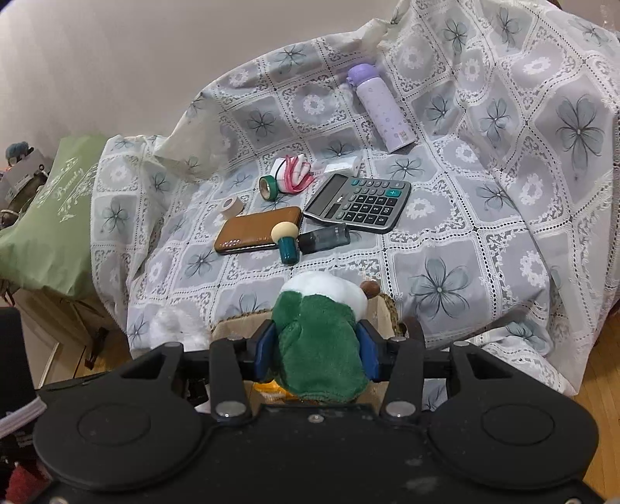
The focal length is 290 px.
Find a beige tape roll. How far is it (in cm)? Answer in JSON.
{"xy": [231, 207], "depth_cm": 55.8}
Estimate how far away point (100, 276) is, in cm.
45.5
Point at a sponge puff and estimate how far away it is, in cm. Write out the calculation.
Position in the image: (283, 230)
Edges: (271, 234), (297, 228)
Size in the image = sqrt((297 - 271)^2 + (234 - 228)^2) = 27 px
Real size: about 3.9 cm
Depth = focal length * real size / size in the image = 290 * 3.9 / 27 = 41.9 cm
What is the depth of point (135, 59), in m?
0.498
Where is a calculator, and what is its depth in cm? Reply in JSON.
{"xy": [371, 205], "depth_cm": 42.4}
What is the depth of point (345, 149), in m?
0.600
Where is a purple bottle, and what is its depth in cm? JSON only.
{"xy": [375, 97], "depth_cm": 48.9}
